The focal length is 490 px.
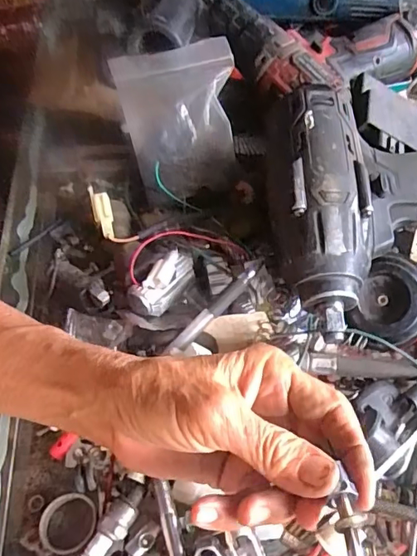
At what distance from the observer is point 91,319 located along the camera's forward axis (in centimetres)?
34.6

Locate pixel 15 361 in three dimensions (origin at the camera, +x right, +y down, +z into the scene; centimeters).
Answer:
(-10.4, 4.7, 28.0)

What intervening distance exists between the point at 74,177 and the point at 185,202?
104mm

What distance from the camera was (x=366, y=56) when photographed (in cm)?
43.0

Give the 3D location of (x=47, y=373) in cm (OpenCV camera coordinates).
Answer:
(-8.4, 5.1, 27.0)

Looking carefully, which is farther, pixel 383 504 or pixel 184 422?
pixel 383 504

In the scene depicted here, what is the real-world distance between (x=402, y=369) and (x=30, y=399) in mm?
223

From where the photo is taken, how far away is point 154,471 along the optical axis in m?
0.245

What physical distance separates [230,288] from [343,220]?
0.085 m

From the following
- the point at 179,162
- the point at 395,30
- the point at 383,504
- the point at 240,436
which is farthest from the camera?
the point at 395,30

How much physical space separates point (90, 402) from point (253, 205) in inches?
7.62

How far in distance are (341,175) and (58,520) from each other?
26.6 cm

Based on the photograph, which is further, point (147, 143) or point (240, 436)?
point (147, 143)

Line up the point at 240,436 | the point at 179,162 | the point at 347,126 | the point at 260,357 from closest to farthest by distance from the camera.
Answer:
the point at 240,436 < the point at 260,357 < the point at 347,126 < the point at 179,162

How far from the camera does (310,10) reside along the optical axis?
0.483 meters

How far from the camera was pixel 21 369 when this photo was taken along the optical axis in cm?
27.7

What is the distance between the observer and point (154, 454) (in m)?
0.241

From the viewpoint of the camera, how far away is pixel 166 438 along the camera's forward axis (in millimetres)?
216

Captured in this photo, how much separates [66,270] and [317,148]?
7.65 inches

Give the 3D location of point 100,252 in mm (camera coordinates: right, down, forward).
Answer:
(-81, -18, 392)

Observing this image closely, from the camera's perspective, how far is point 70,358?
0.266 metres

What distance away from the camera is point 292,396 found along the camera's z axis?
0.229 metres
